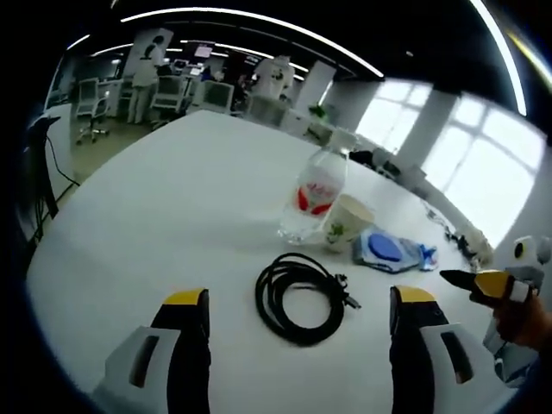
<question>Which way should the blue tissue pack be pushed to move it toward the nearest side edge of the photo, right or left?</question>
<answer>Right.</answer>
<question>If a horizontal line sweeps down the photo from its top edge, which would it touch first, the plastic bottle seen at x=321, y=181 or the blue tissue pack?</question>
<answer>The plastic bottle.</answer>
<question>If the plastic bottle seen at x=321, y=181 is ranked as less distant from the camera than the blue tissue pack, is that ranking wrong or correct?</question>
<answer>Correct.</answer>
